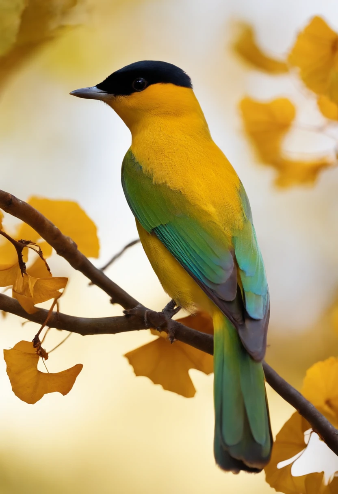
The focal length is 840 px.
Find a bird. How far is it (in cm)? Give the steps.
Pixel: (198, 241)
Edges: (144, 60), (266, 463)
Size in pixels = √((266 − 144)² + (463 − 60)²) = 421 px
Real size ≈ 20.4 cm
Depth = focal length × real size ÷ size in pixels = 840 × 20.4 ÷ 421 = 40.7 cm
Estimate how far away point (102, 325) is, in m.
0.327
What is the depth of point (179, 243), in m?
0.398
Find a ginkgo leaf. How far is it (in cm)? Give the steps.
Pixel: (173, 359)
Edges: (136, 375), (212, 331)
Size in pixels = √((212 − 136)² + (375 − 331)²) = 88 px
Real size ≈ 3.8 cm
Depth = focal length × real size ÷ size in pixels = 840 × 3.8 ÷ 88 = 36.3 cm
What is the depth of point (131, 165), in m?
0.446
